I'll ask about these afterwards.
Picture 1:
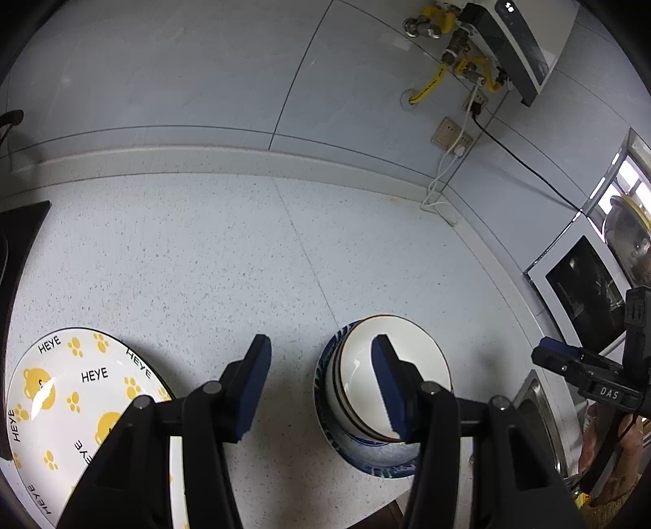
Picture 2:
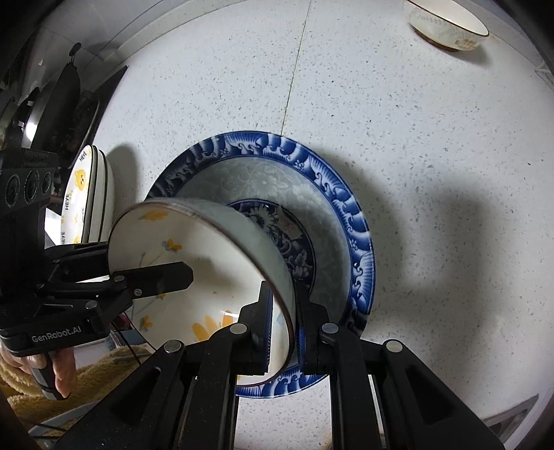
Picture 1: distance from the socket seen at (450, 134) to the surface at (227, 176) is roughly twenty-three inches
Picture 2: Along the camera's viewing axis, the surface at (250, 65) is seven inches out.
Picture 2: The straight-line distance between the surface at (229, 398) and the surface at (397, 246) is five inches.
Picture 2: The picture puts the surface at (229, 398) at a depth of two inches.
